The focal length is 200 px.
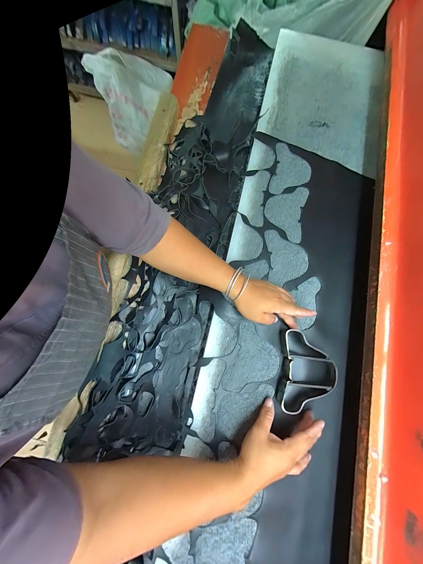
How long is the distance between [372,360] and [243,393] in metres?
0.23

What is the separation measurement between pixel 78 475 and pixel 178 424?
7.20 inches

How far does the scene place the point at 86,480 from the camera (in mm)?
246

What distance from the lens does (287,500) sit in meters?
0.35

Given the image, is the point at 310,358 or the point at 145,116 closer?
the point at 310,358

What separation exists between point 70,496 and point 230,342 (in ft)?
0.93

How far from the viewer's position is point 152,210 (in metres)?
0.31

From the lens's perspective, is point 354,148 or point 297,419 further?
point 354,148

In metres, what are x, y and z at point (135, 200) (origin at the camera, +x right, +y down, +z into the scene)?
(-0.114, -0.121, 0.292)

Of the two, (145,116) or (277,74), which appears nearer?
(277,74)

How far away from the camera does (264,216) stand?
43.8 cm

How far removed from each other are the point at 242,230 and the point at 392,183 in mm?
299

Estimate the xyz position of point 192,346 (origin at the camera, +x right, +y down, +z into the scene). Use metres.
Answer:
(-0.041, 0.136, 0.416)

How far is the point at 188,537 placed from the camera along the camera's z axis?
32.7 centimetres

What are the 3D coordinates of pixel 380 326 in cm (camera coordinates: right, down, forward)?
(28.7, 7.5, 33.1)

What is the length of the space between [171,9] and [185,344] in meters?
1.49

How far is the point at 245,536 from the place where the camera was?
1.088ft

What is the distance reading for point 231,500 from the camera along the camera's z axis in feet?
0.89

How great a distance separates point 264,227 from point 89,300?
0.36m

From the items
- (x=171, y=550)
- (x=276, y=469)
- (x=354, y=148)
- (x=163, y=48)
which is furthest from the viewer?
(x=163, y=48)

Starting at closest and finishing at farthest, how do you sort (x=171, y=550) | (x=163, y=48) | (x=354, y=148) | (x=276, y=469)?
1. (x=276, y=469)
2. (x=171, y=550)
3. (x=354, y=148)
4. (x=163, y=48)

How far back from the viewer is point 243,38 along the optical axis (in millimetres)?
489

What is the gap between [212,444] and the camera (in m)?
0.35
